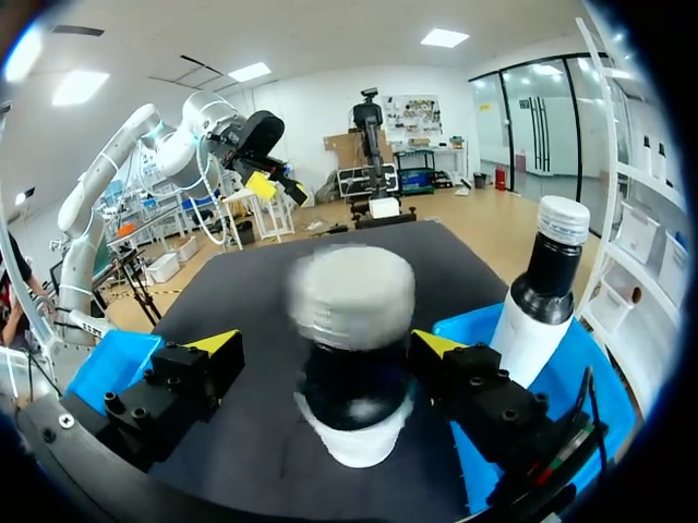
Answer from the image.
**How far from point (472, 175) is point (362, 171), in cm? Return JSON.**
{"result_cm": 252.4}

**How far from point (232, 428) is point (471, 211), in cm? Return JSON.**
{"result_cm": 313.7}

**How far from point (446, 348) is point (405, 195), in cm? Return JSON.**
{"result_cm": 383.8}

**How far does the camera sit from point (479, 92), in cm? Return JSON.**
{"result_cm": 299.6}

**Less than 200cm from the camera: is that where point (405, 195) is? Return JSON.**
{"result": false}

